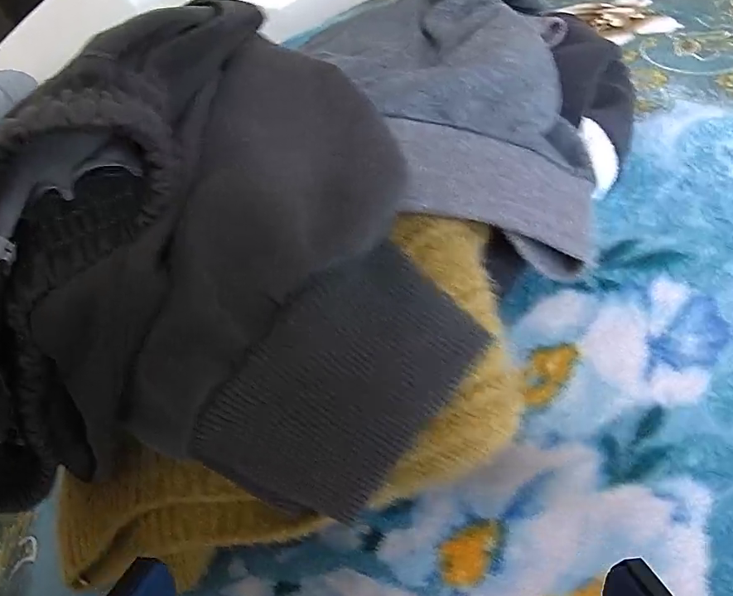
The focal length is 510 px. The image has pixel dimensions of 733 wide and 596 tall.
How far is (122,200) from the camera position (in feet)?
0.468

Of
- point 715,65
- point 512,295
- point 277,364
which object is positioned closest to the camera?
point 277,364

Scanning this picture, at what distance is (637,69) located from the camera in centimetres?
28.4

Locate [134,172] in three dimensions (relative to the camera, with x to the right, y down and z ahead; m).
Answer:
(-0.070, -0.042, 0.144)

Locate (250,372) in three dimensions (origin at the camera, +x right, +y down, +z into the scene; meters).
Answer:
(-0.031, 0.019, 0.135)

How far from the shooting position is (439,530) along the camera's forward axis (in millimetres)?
157

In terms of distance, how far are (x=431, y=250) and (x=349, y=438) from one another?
66 mm

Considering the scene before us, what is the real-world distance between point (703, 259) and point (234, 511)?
8.07 inches

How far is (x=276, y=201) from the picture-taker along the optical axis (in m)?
0.137

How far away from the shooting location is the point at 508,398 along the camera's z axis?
0.149 m

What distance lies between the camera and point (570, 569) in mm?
127

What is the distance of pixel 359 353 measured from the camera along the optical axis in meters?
0.138

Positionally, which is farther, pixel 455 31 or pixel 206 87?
pixel 455 31

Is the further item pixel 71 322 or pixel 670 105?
pixel 670 105

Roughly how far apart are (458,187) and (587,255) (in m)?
0.053

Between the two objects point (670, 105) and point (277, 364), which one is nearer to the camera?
point (277, 364)

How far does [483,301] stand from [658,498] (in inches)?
3.27

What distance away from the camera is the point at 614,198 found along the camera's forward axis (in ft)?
0.724

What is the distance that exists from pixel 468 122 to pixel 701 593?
0.571 ft

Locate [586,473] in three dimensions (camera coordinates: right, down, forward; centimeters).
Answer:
(7.1, 5.3, 14.6)

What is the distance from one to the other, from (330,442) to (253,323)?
3.9 centimetres

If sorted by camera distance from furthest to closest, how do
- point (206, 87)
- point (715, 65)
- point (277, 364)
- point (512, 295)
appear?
point (715, 65) → point (512, 295) → point (206, 87) → point (277, 364)

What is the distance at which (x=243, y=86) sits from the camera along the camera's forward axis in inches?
6.32
